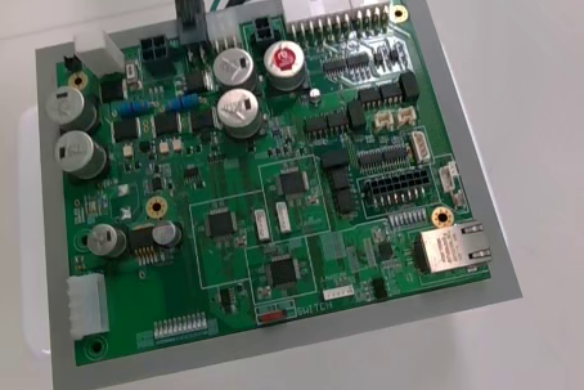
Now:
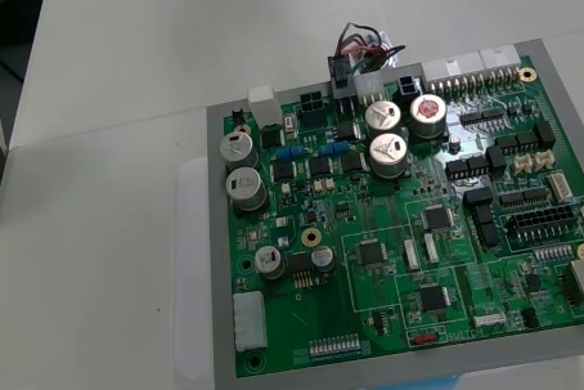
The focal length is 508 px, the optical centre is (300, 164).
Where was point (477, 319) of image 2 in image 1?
[327, 292]
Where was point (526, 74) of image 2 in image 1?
[397, 12]
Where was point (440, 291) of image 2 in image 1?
[291, 264]
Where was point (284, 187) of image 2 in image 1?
[127, 149]
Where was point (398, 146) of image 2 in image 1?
[248, 104]
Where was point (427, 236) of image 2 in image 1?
[280, 204]
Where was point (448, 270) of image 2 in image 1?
[300, 241]
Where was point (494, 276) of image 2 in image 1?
[347, 245]
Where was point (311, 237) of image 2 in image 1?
[157, 207]
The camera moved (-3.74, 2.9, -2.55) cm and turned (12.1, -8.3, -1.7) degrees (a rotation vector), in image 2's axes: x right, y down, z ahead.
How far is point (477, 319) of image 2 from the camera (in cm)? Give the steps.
Match in image 1: (327, 292)
Lens distortion: small
Corrected for the turn = (327, 292) rotated by (-12.1, 8.3, 1.7) degrees = (402, 420)
Disparity in y = 420 − 319 = 101 px
Pixels from centre = 420 − 164 = 256 px
Depth = (focal length × move down − pixels from centre × move ahead) ÷ disparity = (508 × 2.9 − 256 × (-2.55)) ÷ 101 = (1473.2 − (-652.8)) ÷ 101 = 2126 ÷ 101 = 21.0 cm
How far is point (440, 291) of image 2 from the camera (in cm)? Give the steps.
Match in image 1: (291, 264)
Lens distortion: small
Corrected for the turn = (291, 264) rotated by (-12.1, 8.3, 1.7) degrees = (362, 384)
Disparity in y = 384 − 291 = 93 px
Pixels from centre = 384 − 164 = 220 px
Depth = (focal length × move down − pixels from centre × move ahead) ÷ disparity = (508 × 2.9 − 220 × (-2.55)) ÷ 93 = (1473.2 − (-561)) ÷ 93 = 2034.2 ÷ 93 = 21.9 cm
